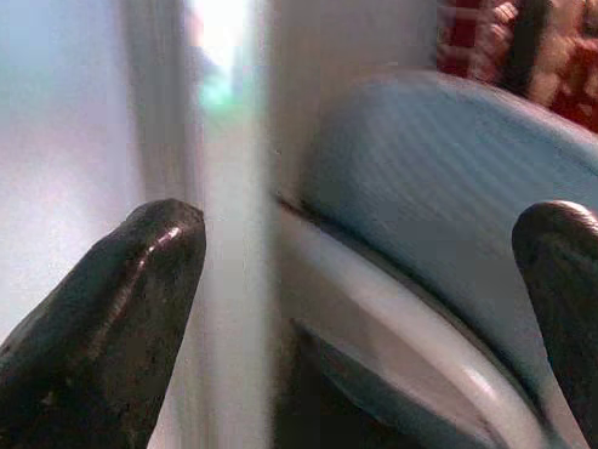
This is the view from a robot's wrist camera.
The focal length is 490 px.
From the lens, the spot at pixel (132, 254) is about 0.074 meters away.
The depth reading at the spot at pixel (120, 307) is 0.067 meters.
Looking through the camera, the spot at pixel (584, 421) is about 0.078 meters away.
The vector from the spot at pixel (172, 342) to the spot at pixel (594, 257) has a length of 0.070 meters.
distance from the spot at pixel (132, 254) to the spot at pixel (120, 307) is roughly 0.009 meters
